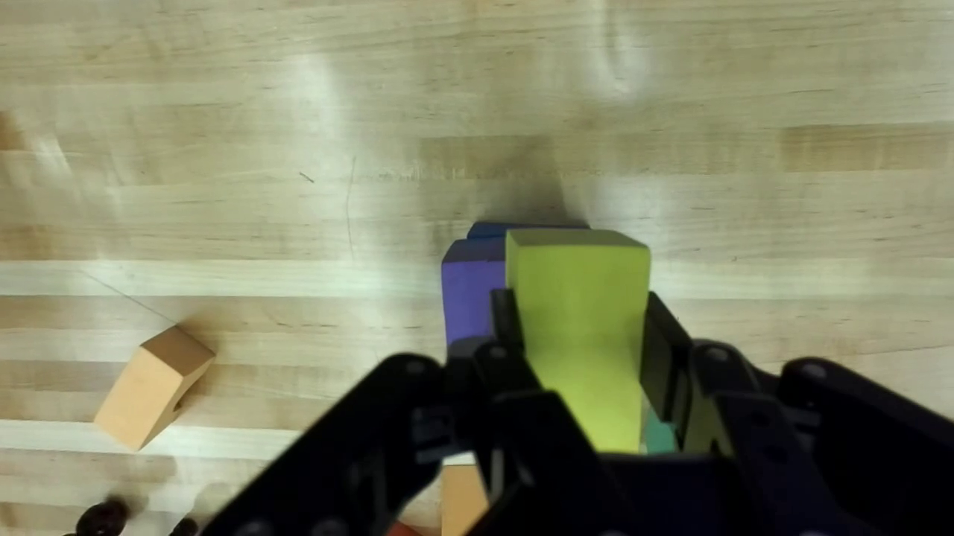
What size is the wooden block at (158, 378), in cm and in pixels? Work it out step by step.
Real size ≈ 8.6 cm
Endpoints: (118, 441), (187, 335)
Size in the image = √((187 - 118)² + (441 - 335)²) = 126 px
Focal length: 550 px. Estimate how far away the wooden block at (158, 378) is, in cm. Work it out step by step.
Distance = focal length · real size / size in the image = 550 · 8.6 / 126 = 37.5 cm
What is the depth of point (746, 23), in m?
0.303
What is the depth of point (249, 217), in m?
0.365
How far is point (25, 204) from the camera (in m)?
0.382
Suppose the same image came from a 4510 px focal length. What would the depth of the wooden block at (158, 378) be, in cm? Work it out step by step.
Distance = focal length · real size / size in the image = 4510 · 8.6 / 126 = 307.8 cm
